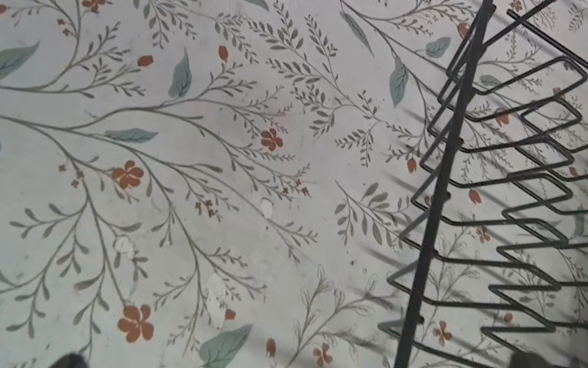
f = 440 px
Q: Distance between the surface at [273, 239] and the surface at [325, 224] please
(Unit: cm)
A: roughly 3.6 cm
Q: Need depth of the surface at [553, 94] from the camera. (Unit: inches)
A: Approximately 15.1 in.
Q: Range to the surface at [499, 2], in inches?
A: It's 15.2 in away.
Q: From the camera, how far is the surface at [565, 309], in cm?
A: Its depth is about 34.4 cm.
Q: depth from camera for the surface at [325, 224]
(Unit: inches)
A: I'd estimate 11.6 in.
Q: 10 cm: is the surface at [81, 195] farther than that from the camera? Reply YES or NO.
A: YES
